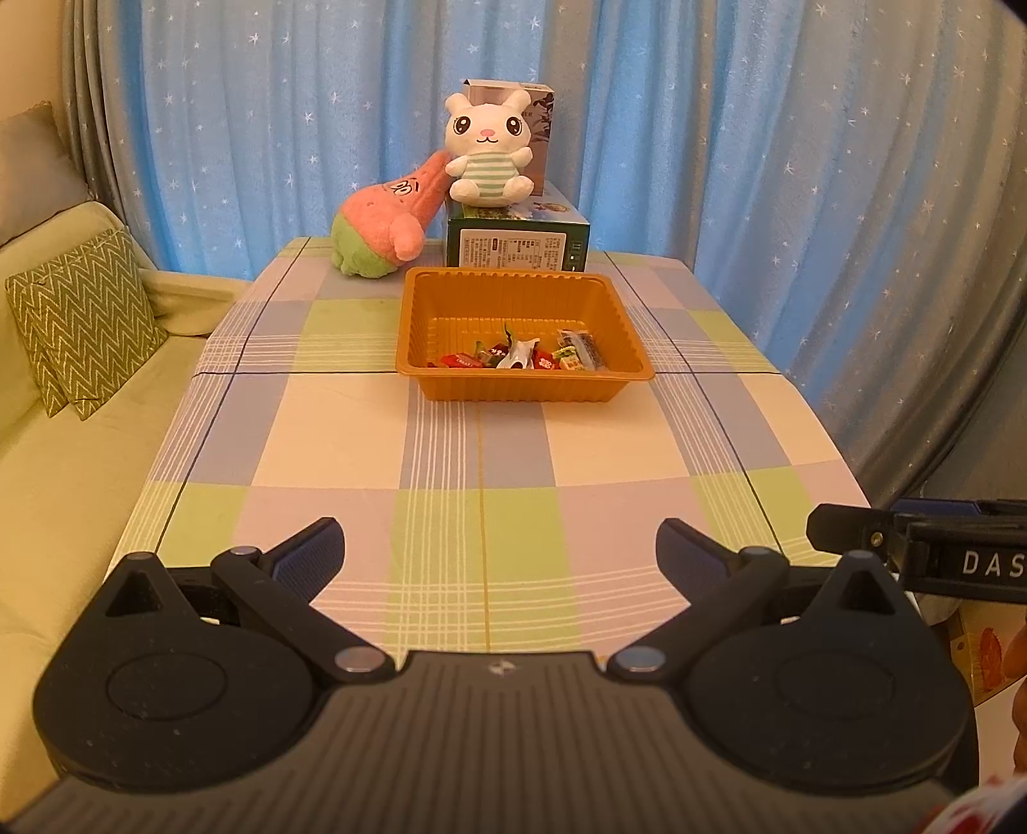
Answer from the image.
- Is the orange tray at column 454, row 308 over 20 inches across? (yes/no)
= no
- Within the camera frame, is the white rabbit plush at column 486, row 137 situated up or down from the orange tray at column 454, row 308?
= up
- Which way, left or right, should the pink plush at column 379, row 227 be dragged across the image to reach the green box at column 540, row 233?
= right
